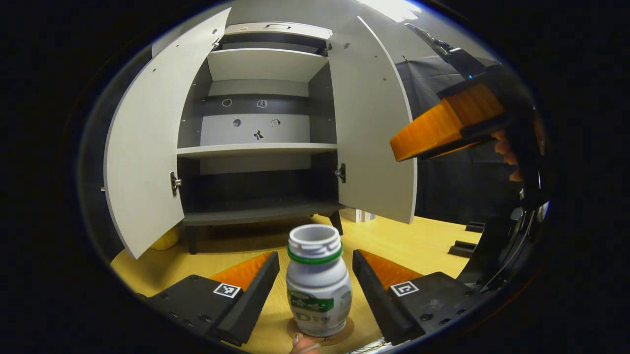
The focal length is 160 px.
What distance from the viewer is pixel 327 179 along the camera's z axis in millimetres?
579

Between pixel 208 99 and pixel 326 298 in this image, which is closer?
pixel 326 298

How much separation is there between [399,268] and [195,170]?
25.87 inches

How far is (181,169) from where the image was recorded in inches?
13.63

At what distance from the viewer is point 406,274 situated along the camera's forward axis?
0.082 meters

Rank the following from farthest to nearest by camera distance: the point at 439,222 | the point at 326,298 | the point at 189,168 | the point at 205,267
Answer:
the point at 439,222, the point at 189,168, the point at 205,267, the point at 326,298

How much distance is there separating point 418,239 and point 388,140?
0.388 m

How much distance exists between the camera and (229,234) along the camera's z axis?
517mm

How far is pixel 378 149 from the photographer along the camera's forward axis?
0.328 metres

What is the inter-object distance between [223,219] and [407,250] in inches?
21.09

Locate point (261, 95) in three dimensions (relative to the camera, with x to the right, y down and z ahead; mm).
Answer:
(-246, -447, 605)

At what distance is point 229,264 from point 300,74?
0.905 metres

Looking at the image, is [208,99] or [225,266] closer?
[225,266]

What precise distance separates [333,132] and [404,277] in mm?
507

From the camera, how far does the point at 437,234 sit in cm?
40.0

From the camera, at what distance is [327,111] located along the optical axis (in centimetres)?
53.5

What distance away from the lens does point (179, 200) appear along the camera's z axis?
30.8cm

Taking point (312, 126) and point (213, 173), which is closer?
point (213, 173)

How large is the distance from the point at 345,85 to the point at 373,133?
0.215 m

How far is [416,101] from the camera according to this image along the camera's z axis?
69.0 cm

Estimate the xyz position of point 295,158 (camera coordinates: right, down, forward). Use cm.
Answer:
(-8.2, -11.2, 69.1)

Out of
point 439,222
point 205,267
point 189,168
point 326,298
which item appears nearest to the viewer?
point 326,298

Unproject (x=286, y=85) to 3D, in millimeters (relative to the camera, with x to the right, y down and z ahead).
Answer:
(-137, -536, 648)
